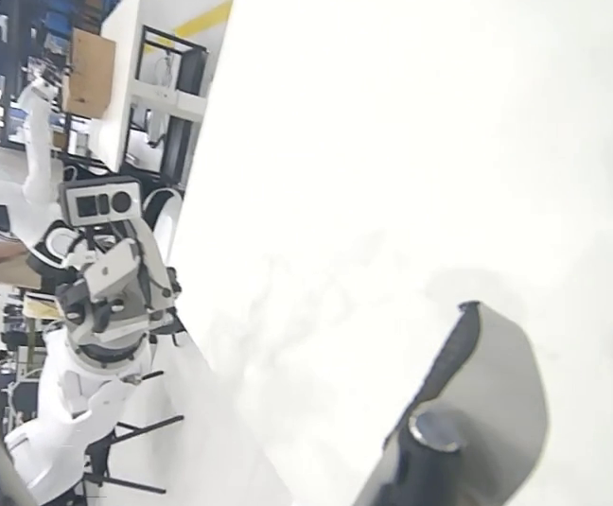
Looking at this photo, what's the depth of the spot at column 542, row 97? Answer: The range from the camera to the spot at column 542, row 97 is 10.8 inches.
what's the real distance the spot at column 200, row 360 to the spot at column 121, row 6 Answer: The direct distance between the spot at column 200, row 360 and the spot at column 121, row 6 works out to 64.4 inches.
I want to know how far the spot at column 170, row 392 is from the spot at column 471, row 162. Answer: The actual distance between the spot at column 170, row 392 and the spot at column 471, row 162 is close to 100.3 inches.
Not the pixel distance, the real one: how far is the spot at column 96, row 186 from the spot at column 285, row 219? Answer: The actual distance between the spot at column 96, row 186 and the spot at column 285, row 219 is close to 7.4 inches.
